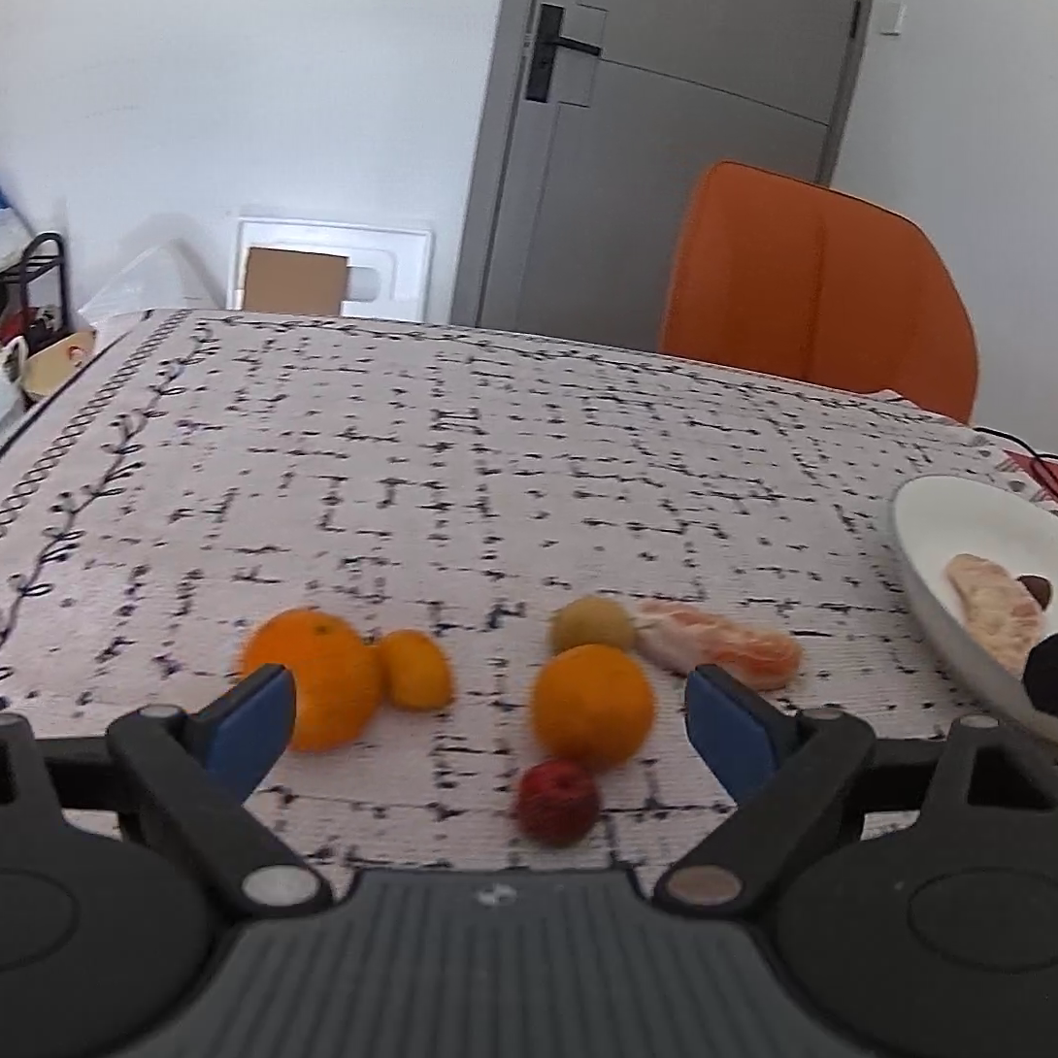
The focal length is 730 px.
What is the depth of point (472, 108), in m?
1.44
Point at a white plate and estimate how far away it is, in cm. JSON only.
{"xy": [940, 518], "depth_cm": 33.5}
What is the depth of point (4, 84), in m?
1.25
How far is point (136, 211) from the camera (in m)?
1.48
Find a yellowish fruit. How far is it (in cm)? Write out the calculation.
Position in the image: (412, 659)
Edge pixels: (405, 630), (426, 710)
Apparent size = sqrt((426 - 405)^2 + (710 - 630)^2) = 83 px
Physical size ≈ 2.5 cm
Depth = focal length * physical size / apparent size = 730 * 2.5 / 83 = 22.0 cm
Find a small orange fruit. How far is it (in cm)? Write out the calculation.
Position in the image: (336, 672)
Edge pixels: (273, 617), (359, 735)
Apparent size = sqrt((359 - 273)^2 + (735 - 617)^2) = 146 px
Physical size ≈ 4.1 cm
Depth = focal length * physical size / apparent size = 730 * 4.1 / 146 = 20.5 cm
